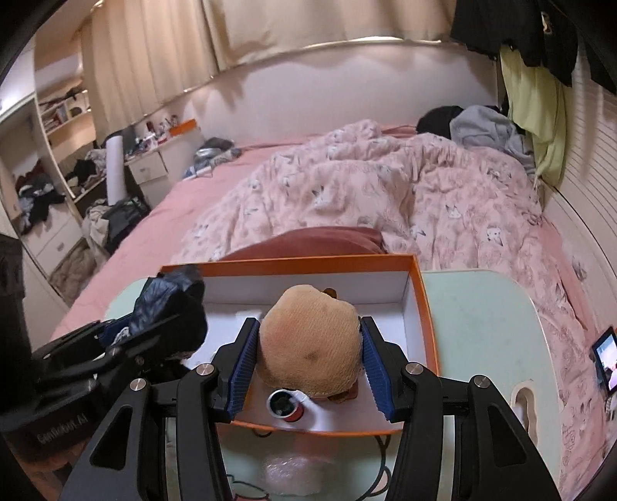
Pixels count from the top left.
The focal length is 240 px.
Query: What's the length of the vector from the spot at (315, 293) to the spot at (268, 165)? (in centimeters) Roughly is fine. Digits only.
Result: 93
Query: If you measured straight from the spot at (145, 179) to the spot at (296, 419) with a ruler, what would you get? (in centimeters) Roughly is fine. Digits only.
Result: 167
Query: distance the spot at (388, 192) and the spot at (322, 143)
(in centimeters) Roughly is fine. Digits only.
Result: 65
